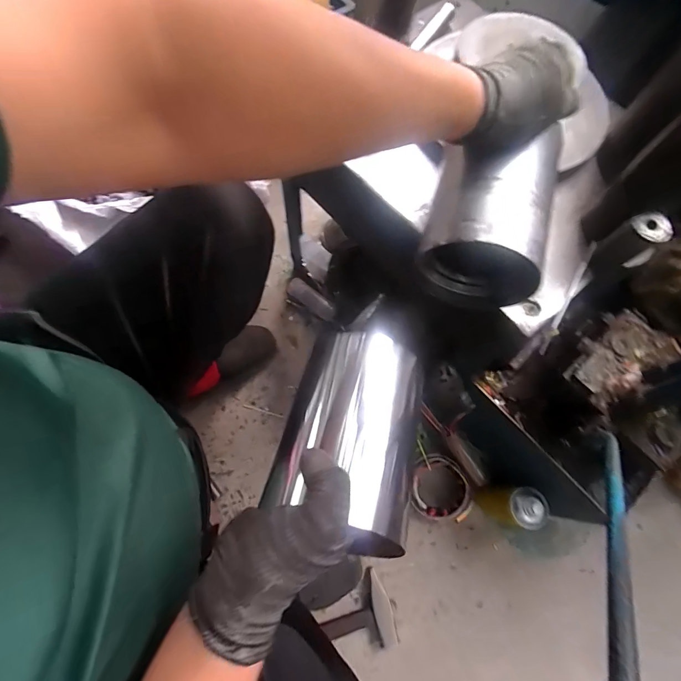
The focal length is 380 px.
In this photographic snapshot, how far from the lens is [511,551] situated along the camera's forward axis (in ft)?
2.444

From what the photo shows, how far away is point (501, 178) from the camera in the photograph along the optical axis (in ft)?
1.108

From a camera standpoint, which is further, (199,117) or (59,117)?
(199,117)

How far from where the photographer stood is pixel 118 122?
0.180 metres

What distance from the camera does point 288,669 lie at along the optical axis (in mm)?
323

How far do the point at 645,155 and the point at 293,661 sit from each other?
0.591 metres

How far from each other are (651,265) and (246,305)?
1.912 ft

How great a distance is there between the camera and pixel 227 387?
818mm

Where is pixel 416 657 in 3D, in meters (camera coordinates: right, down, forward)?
(0.134, 0.562, 0.669)

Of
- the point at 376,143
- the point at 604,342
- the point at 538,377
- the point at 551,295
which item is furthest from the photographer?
the point at 538,377

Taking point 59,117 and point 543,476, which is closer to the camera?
point 59,117

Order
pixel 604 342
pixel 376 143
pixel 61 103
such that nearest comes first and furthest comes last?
pixel 61 103, pixel 376 143, pixel 604 342

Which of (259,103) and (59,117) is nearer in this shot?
(59,117)

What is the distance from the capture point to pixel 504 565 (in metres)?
0.736

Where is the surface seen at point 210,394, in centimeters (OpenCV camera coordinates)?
(-28.0, 11.6, 81.3)

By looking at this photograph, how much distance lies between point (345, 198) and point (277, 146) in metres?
0.515

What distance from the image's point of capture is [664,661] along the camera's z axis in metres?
0.714

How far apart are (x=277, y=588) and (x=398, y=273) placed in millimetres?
678

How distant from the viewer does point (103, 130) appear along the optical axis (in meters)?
0.180

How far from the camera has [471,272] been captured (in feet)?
1.391

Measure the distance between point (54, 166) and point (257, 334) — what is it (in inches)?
25.07

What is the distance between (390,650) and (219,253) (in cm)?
73.8

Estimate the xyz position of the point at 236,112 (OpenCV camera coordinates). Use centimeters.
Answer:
(-5.5, -12.0, 19.9)
